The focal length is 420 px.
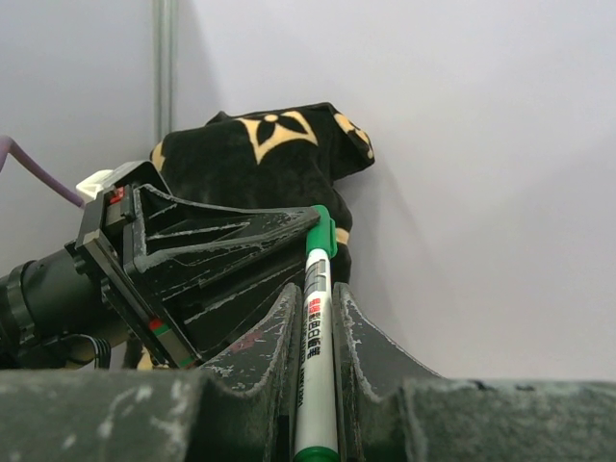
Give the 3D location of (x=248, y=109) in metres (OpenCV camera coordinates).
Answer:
(-0.114, -0.237, 0.820)

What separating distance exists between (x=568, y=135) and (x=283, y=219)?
23.26 inches

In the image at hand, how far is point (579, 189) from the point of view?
609 millimetres

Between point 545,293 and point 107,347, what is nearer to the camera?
point 107,347

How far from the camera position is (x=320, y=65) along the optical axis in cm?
75.0

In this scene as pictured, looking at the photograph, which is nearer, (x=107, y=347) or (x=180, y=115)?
(x=107, y=347)

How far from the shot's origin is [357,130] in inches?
26.18

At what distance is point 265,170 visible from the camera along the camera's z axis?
0.63m

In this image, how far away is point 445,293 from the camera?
2.361 ft

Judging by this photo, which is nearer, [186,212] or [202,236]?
[202,236]

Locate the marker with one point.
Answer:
[316,337]

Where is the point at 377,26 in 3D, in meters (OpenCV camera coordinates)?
(0.119, -0.347, 0.699)

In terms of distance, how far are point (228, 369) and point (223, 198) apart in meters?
0.57

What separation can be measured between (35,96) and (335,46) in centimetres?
48.0

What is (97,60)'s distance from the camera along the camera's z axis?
722 mm

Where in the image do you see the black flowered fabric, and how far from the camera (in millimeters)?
[279,144], 638 millimeters

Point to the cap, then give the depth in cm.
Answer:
[322,231], 19.4 cm

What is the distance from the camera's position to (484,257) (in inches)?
26.88

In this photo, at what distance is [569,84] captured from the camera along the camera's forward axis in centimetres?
59.5

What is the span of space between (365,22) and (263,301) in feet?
2.13
